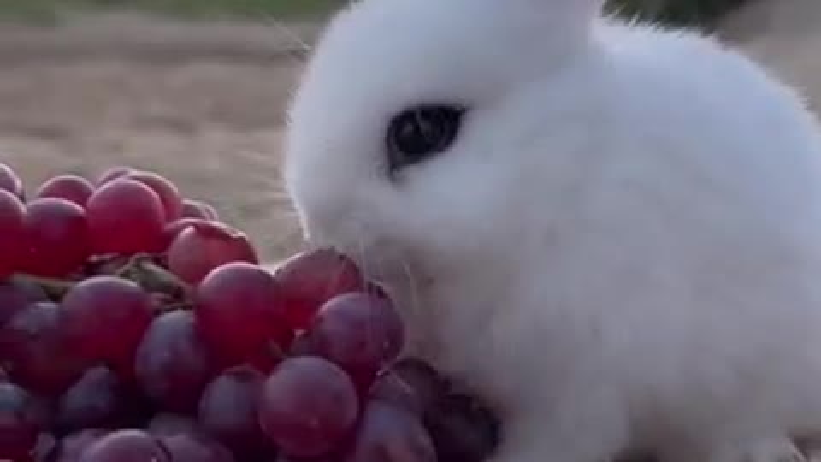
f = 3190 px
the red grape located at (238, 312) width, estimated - 0.8 inches.
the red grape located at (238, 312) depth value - 26.3 inches.
